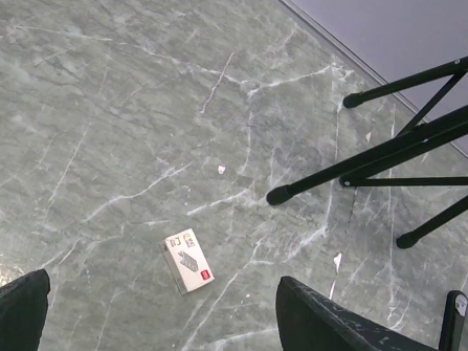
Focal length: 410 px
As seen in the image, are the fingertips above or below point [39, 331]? above
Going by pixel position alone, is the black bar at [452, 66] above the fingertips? yes
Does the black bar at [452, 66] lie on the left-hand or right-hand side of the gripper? right
